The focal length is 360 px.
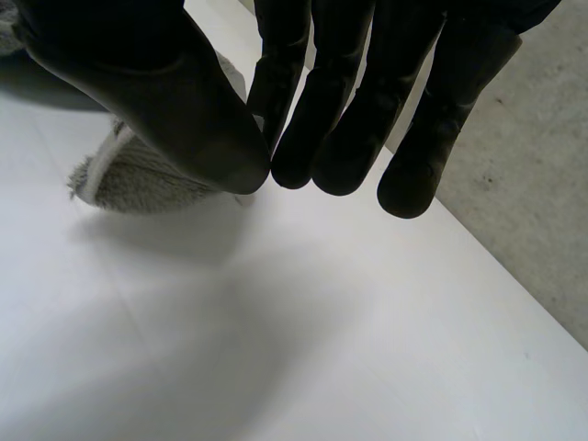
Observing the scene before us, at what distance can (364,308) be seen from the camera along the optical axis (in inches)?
10.83

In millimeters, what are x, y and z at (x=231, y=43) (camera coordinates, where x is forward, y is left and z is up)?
(617, 102, 298)

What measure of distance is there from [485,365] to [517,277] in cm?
29.2

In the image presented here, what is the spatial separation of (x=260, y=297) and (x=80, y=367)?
0.102 m

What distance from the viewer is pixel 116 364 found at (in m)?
0.158

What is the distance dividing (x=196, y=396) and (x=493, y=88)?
580 mm

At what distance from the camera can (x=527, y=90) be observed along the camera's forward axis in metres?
0.512

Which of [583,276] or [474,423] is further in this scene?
[583,276]

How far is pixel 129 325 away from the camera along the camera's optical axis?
0.172m

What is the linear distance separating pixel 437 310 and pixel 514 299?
215 mm

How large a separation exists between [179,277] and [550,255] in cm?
54.0

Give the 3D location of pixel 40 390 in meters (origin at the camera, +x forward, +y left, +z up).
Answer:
(0.140, 0.098, -0.068)

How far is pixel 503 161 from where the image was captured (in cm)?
54.3

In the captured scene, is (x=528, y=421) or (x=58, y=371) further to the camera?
(x=528, y=421)

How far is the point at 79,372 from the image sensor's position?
0.149m

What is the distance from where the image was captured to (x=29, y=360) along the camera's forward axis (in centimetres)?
14.5

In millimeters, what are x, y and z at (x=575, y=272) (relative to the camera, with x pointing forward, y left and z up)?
(502, -399, -77)

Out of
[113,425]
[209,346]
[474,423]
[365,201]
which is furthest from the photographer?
[365,201]

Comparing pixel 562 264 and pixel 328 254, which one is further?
pixel 562 264

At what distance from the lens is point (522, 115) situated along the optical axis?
1.706 feet

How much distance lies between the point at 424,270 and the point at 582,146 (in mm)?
312

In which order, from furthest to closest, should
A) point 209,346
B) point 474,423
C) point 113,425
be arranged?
point 474,423 > point 209,346 > point 113,425

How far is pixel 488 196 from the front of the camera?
56.2cm
